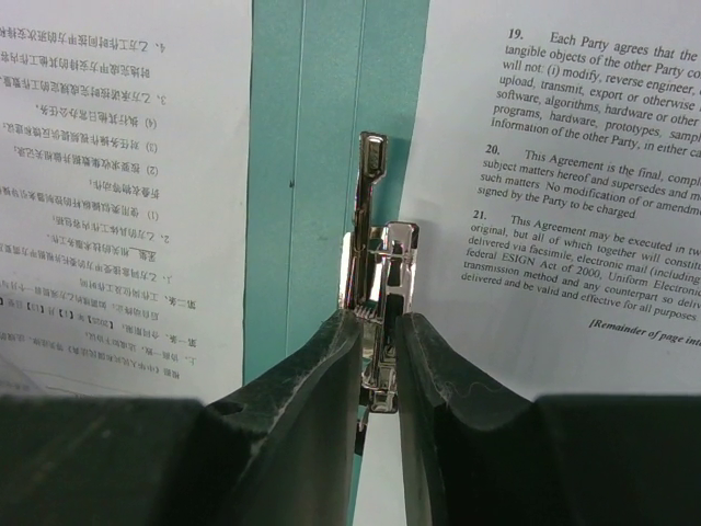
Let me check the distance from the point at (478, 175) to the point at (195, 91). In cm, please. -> 10.5 cm
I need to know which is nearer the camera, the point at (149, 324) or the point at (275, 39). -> the point at (275, 39)
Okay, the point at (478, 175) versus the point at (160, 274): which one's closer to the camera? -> the point at (478, 175)
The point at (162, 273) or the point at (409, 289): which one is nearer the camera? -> the point at (409, 289)
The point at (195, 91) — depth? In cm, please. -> 17.4 cm
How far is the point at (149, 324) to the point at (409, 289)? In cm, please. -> 11.8 cm
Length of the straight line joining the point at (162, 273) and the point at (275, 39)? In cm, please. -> 10.2 cm
